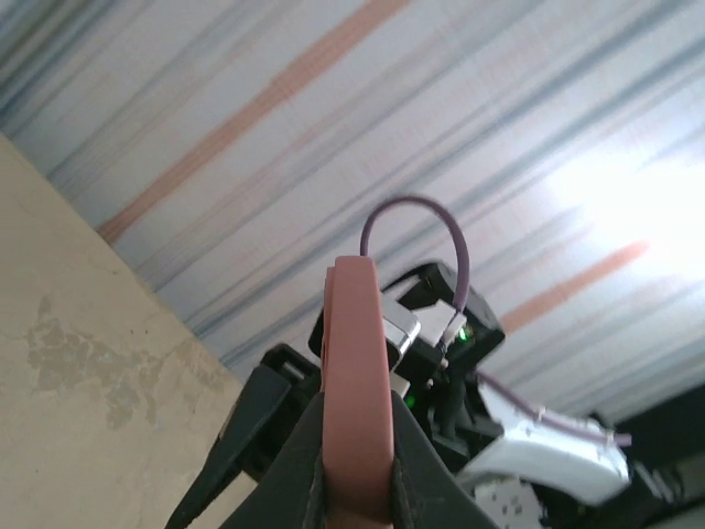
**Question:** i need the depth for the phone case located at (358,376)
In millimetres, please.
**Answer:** That's 78 millimetres.

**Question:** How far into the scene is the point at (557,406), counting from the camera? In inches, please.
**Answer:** Close to 31.7 inches.

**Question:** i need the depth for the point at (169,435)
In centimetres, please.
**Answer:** Looks like 53.2 centimetres.

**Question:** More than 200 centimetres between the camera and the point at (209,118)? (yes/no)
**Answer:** No

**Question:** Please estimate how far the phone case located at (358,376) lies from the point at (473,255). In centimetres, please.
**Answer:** That's roughly 65.6 centimetres.

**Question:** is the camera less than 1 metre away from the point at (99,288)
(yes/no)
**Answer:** Yes

